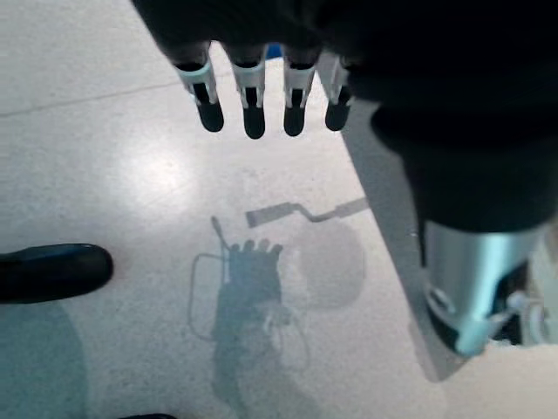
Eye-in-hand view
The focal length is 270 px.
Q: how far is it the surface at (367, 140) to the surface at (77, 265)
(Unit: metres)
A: 0.514 metres
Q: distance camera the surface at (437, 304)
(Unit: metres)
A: 0.137 metres
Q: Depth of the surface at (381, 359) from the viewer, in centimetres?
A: 48.9 centimetres
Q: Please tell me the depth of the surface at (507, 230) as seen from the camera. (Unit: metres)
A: 0.094 metres
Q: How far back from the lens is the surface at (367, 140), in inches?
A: 20.9 inches
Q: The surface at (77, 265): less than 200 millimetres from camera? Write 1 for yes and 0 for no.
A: 0
